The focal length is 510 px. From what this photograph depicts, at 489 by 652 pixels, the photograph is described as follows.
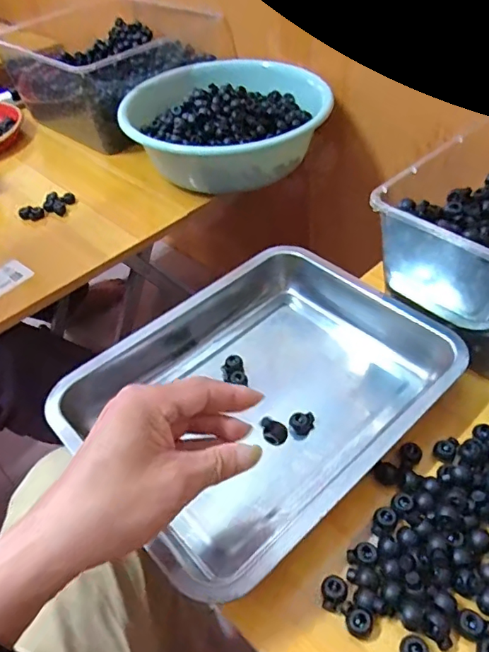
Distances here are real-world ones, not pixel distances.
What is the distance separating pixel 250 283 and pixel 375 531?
28.4cm

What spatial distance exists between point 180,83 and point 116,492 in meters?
0.717

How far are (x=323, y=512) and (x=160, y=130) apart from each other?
59.7 cm

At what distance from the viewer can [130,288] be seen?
96.7 centimetres

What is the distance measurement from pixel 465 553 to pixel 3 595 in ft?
0.968

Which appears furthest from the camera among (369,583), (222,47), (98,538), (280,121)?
(222,47)

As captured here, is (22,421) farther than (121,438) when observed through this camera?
Yes

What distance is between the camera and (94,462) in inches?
10.46

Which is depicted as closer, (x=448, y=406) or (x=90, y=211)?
(x=448, y=406)

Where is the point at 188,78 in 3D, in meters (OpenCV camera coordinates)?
(-0.090, -0.395, 0.812)

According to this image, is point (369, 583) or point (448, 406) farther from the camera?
point (448, 406)

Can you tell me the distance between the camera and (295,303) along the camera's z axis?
58.0 cm

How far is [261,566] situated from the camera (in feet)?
1.089

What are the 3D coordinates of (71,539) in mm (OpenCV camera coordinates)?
(-85, 104, 249)

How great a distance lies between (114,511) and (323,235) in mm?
775

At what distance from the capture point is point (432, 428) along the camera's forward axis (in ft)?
1.498

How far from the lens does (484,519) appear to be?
0.376 m

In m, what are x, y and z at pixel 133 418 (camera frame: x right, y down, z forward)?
(-0.060, 0.050, 0.275)

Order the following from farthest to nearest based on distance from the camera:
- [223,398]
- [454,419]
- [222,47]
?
[222,47]
[454,419]
[223,398]

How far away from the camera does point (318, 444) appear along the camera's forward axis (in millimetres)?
448

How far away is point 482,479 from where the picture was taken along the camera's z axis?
0.390 m

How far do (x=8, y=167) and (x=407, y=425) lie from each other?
2.688 ft

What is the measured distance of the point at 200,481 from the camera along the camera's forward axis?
28.3cm
